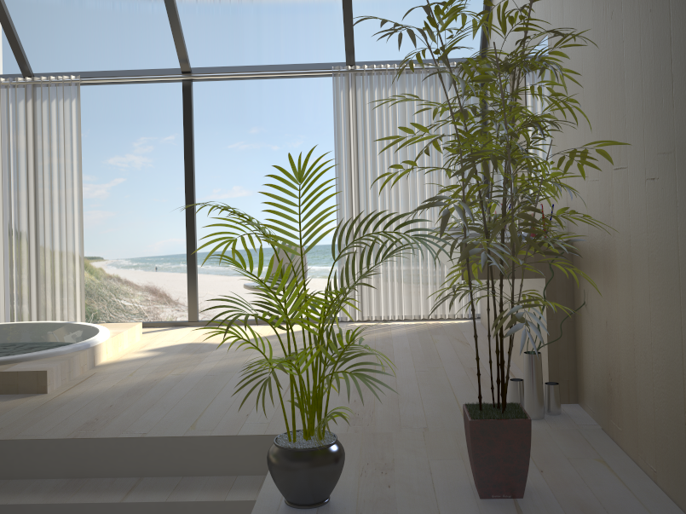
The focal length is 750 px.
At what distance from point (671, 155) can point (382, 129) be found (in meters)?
3.86

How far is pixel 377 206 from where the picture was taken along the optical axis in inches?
239

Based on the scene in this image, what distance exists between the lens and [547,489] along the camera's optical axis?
103 inches

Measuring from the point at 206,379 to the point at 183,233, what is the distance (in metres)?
12.2

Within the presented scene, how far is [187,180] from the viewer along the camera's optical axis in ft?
20.6

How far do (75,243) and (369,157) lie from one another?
8.23 feet

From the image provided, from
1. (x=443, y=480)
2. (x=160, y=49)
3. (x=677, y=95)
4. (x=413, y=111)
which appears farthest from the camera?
(x=160, y=49)

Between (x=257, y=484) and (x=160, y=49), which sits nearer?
(x=257, y=484)

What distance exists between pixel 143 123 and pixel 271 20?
3562mm

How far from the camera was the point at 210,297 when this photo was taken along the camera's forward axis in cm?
1648

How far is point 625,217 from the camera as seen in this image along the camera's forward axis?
2801 mm

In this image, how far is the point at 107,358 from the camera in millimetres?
5101

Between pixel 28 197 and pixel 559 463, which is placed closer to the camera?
pixel 559 463

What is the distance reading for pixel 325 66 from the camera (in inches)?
242

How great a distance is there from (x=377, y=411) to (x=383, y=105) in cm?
312

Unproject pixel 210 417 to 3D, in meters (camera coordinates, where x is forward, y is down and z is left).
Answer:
(3.63, 0.75, 0.62)

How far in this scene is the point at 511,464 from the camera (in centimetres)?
252

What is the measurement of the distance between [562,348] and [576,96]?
1.19 metres

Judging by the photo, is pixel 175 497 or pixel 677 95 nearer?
pixel 677 95

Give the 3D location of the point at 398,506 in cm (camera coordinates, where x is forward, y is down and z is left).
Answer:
(252, 80, -18)

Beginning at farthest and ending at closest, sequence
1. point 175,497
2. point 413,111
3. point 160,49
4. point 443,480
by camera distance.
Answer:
point 160,49 → point 413,111 → point 175,497 → point 443,480

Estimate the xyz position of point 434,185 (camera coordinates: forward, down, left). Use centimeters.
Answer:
(608, -58, -74)

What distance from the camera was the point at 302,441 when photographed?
2.53 m
